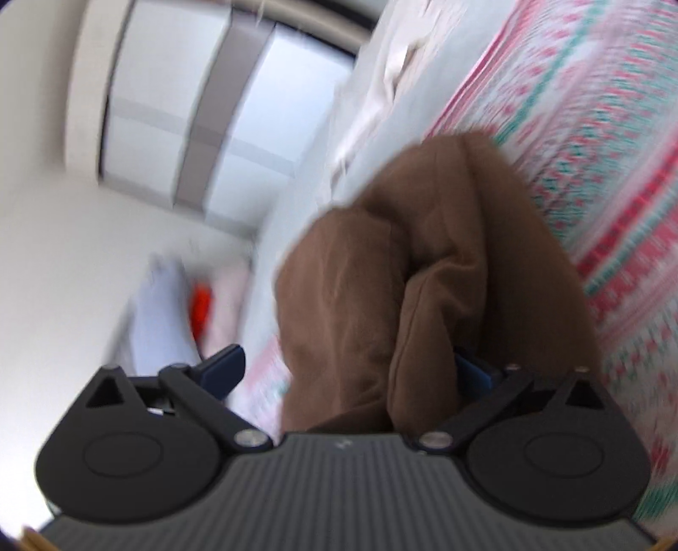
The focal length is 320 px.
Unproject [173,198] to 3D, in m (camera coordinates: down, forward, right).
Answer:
(-0.619, 2.236, -1.352)

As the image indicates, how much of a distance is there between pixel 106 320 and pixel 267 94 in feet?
5.571

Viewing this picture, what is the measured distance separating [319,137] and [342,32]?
3.097 feet

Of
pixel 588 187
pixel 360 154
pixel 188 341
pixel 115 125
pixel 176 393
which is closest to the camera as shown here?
pixel 176 393

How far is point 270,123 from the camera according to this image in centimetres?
183.1

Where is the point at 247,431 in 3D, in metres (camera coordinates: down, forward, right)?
(0.034, 0.060, -0.020)

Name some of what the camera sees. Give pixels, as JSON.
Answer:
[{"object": "garment", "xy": [381, 276]}]

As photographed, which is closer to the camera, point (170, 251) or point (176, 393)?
point (176, 393)

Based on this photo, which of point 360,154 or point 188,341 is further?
point 188,341

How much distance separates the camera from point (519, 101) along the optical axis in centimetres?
23.7

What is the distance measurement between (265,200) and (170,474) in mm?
2398

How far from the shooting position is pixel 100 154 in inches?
71.59

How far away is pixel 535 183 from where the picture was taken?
205mm

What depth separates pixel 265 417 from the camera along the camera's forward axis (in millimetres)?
629

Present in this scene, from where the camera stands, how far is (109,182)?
2.019 meters

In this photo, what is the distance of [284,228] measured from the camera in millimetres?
1112

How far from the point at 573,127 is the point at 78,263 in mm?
2405

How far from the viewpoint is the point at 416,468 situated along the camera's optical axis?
1.92 inches
